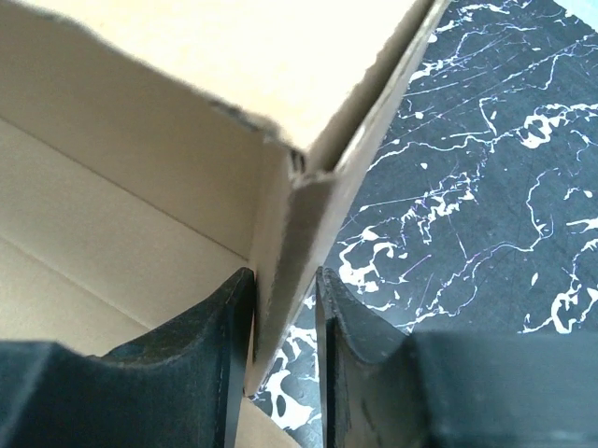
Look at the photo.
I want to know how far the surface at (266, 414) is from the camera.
Around 0.193 m.
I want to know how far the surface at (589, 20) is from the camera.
Around 0.411 m.
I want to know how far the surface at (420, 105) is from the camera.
Around 0.315 m.
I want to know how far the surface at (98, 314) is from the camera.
Around 0.204 m.
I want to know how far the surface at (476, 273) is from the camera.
Around 0.247 m.
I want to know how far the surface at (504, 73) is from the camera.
Around 0.349 m.
